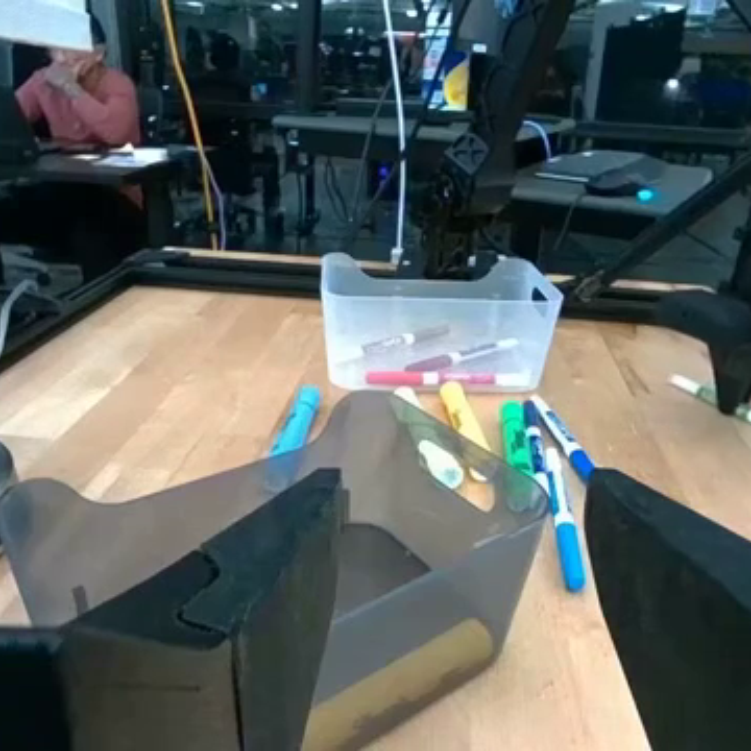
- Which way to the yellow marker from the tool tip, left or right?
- Right
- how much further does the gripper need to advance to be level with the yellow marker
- ~0.386 metres
